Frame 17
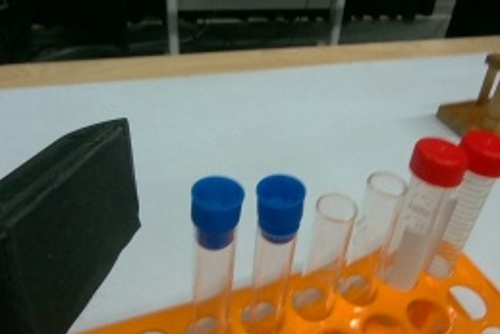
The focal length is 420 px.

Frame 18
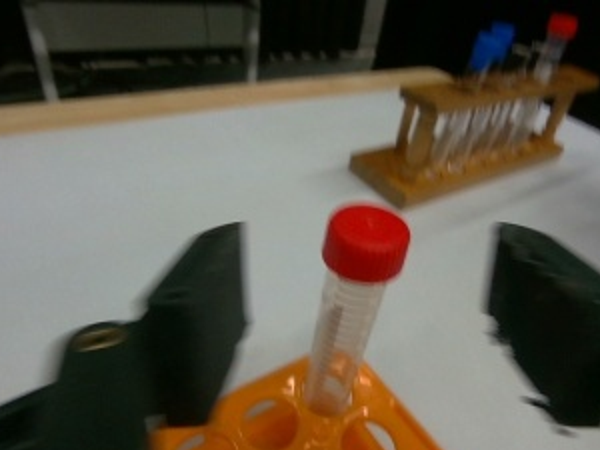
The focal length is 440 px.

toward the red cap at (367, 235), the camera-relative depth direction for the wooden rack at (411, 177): closer
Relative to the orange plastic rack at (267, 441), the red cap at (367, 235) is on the right in the image.
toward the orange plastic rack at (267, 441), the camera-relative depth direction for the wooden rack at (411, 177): closer
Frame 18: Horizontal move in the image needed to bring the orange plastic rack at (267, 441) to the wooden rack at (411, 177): right.
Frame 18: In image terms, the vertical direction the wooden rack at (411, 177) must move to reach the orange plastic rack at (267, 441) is down.
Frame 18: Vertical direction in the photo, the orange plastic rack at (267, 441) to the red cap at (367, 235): up.
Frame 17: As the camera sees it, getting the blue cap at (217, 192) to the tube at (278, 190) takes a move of 0.020 meters right, 0.000 meters up and 0.002 meters forward.
